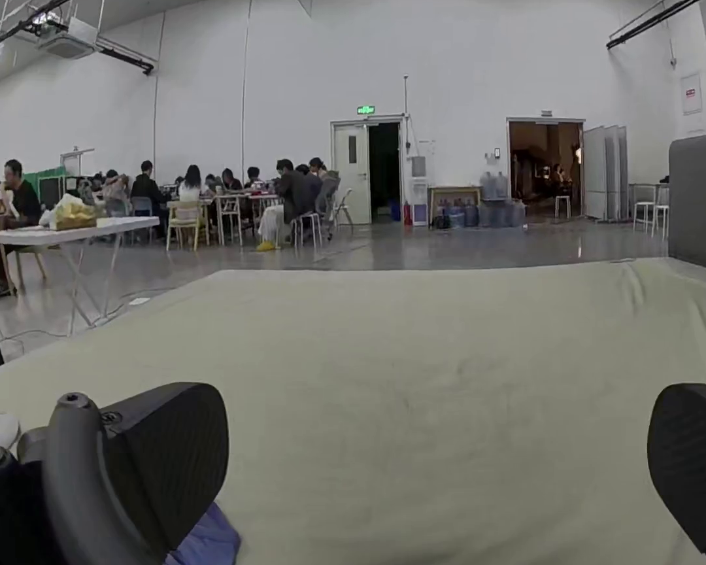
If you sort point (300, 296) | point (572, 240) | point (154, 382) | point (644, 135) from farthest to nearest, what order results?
point (644, 135) → point (572, 240) → point (300, 296) → point (154, 382)

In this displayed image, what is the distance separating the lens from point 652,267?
1.085m

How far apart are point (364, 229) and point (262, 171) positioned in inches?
100.17

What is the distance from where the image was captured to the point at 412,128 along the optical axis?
6.583 metres

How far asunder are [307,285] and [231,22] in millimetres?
8084

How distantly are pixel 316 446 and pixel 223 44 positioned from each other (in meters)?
8.675

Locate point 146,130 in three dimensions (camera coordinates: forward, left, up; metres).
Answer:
(7.567, 5.039, 3.215)

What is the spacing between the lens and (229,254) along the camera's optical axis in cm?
487.5

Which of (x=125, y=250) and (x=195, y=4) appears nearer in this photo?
(x=125, y=250)

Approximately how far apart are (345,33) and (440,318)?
7.344 m

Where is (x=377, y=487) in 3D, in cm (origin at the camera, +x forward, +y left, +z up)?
(41.6, -1.8, -24.9)

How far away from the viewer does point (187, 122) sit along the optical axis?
7.353 metres

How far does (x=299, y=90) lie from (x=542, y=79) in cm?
495.0

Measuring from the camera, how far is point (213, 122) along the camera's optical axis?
7244mm

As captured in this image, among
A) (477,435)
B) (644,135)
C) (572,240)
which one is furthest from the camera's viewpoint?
(644,135)

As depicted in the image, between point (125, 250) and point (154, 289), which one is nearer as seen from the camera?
point (154, 289)

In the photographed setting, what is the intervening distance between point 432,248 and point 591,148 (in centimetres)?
398.6

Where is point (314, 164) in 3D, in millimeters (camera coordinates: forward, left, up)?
(5685, 643, 1827)

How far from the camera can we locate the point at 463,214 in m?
6.211

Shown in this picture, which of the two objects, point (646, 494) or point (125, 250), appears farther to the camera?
point (125, 250)

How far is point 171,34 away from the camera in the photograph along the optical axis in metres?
6.920

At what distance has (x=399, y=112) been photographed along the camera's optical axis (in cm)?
655.6

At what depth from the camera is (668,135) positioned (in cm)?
544.5
